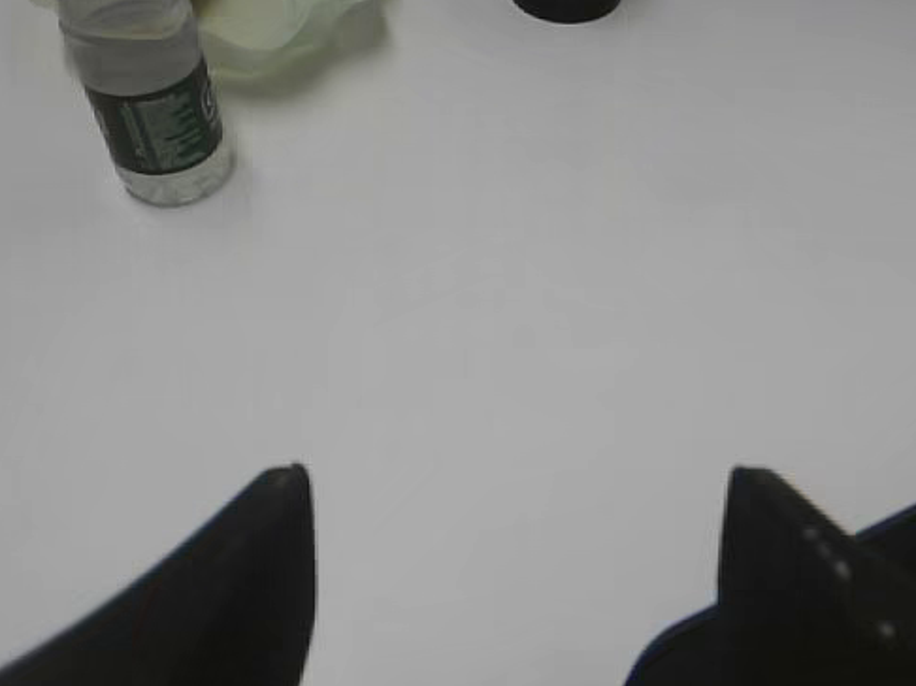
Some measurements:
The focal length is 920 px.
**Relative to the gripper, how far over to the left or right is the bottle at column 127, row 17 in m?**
left 0.17

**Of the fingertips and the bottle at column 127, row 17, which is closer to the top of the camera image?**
the bottle at column 127, row 17

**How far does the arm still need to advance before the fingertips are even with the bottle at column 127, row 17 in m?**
0.33

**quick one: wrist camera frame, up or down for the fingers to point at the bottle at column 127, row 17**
up

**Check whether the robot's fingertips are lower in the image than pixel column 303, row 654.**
no

